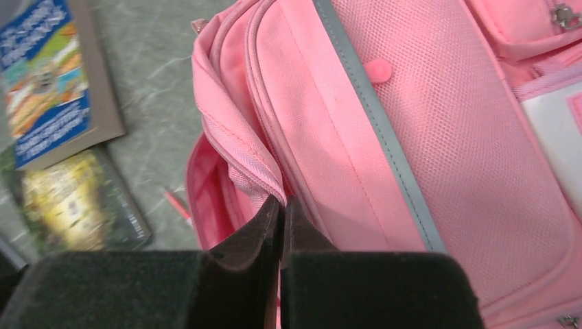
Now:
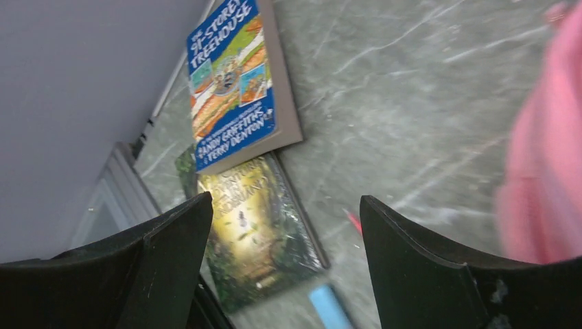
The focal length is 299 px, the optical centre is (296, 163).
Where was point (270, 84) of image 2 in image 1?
[86, 86]
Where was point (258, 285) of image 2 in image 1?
hidden
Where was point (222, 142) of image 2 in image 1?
[43, 138]
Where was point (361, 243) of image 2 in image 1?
[175, 213]
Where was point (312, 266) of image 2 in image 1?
[138, 237]
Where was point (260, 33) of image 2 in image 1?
[75, 39]
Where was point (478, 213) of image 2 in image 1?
hidden
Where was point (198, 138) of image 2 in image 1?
[18, 136]
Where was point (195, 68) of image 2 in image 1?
[8, 66]
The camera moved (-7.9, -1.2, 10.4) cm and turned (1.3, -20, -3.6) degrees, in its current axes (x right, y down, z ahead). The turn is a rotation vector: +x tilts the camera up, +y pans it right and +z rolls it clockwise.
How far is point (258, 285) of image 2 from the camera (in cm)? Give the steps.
In image 1: hidden, so can't triangulate
Depth ≈ 32.4 cm
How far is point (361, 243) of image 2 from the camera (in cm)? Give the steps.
In image 1: (175, 213)
Lens distortion: small
Without the rotation = (175, 213) rotated by (-1.3, 20, 3.6) degrees = (282, 212)
Parallax in x = 282 − 361 = -79 px
Pixels from centre = 282 − 296 = -14 px
Depth = (focal length × move right − pixels from centre × move ahead) ÷ parallax = (299 × (-7.9) − (-14) × 10.4) ÷ (-79) = (-2362.1 − (-145.6)) ÷ (-79) = -2216.5 ÷ (-79) = 28.1 cm
